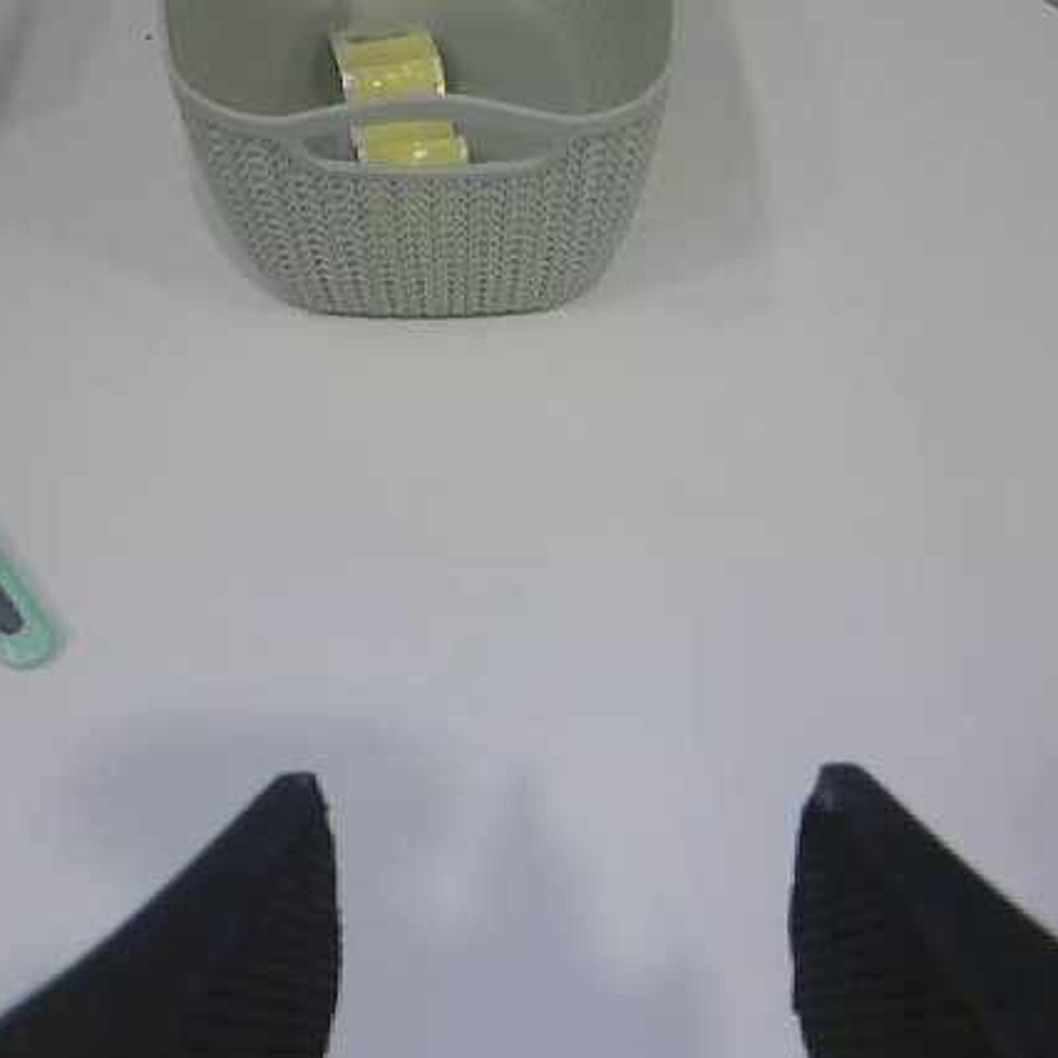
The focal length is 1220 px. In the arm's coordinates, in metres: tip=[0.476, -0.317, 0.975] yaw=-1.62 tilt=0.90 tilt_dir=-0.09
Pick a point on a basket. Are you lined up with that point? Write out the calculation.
Basket: pixel (557, 80)
Spot straight below the gripper: (509, 1022)
Error right in the image ≈ 0.020 m
Error up in the image ≈ 0.360 m
Image right, in the arm's axes = (cos(yaw), sin(yaw)) = (cos(-1.62), sin(-1.62)) = (-0.049, -0.999)
Image up, in the arm's axes = (-sin(yaw), cos(yaw)) = (0.999, -0.049)
Move = error right × image right + error up × image up = 0.020 × (-0.049, -0.999) + 0.360 × (0.999, -0.049) = (0.359, -0.038) m
Target = tip + move = (0.476, -0.317) + (0.359, -0.038) = (0.835, -0.355) m
Distance to move = √(0.359² + (-0.038)²) = 0.361 m
Lined up (within 0.02 m)? 0.361 ≥ 0.02, so no
